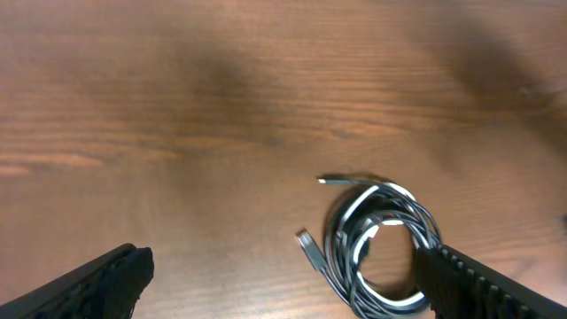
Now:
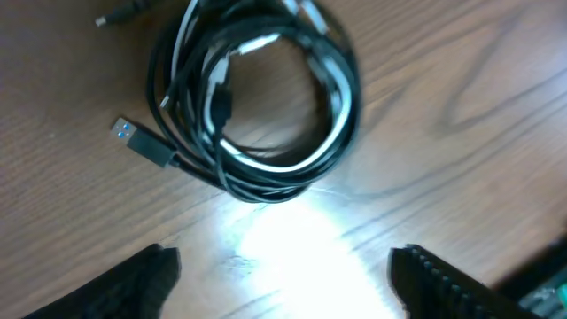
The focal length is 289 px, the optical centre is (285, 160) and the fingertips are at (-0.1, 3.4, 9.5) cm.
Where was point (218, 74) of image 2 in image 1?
[370, 232]
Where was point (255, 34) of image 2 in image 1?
[393, 218]
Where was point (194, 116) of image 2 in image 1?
[346, 250]
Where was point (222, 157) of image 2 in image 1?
[356, 282]
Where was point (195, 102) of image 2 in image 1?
[352, 243]
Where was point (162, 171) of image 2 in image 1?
[313, 272]
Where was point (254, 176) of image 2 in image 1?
[371, 300]
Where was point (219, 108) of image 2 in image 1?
[363, 251]
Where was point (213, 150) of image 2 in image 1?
[354, 274]
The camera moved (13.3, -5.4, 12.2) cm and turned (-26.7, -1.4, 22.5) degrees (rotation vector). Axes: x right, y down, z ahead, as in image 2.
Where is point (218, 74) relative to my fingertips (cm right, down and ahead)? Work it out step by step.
In image 1: (370, 232)
Lens distortion: small
With the camera's turn undone = (370, 232) rotated by (26.7, 1.4, -22.5) degrees = (374, 57)
Parallax in x = 374 - 218 = 156 px
Pixels from centre = 374 - 285 = 89 px
Depth = (focal length * move right - pixels from centre * move ahead) / parallax = (289 * 13.3 - 89 * 12.2) / 156 = (3843.7 - 1085.8) / 156 = 2757.9 / 156 = 17.7 cm
Right of the camera = (x - centre x) * depth / focal length = (218 - 285) * 17.7 / 289 = -4.1 cm
Down from the camera = (y - centre y) * depth / focal length = (74 - 160) * 17.7 / 289 = -5.3 cm
Offset = (right, down, depth) - fingertips = (-4.1, -5.3, 17.7) - (-0.1, 3.4, 9.5) = (-4.0, -8.7, 8.2) cm
Would the fingertips close on that exact spot? no
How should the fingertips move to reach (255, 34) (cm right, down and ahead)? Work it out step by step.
In image 1: (393, 218)
Lens distortion: small
With the camera's turn undone = (393, 218) rotated by (26.7, 1.4, -22.5) degrees = (394, 33)
Parallax in x = 394 - 255 = 139 px
Pixels from centre = 394 - 285 = 109 px
Depth = (focal length * move right - pixels from centre * move ahead) / parallax = (289 * 13.3 - 109 * 12.2) / 139 = (3843.7 - 1329.8) / 139 = 2513.9 / 139 = 18.1 cm
Right of the camera = (x - centre x) * depth / focal length = (255 - 285) * 18.1 / 289 = -1.9 cm
Down from the camera = (y - centre y) * depth / focal length = (34 - 160) * 18.1 / 289 = -7.9 cm
Offset = (right, down, depth) - fingertips = (-1.9, -7.9, 18.1) - (-0.1, 3.4, 9.5) = (-1.8, -11.3, 8.6) cm
Would the fingertips close on that exact spot? no
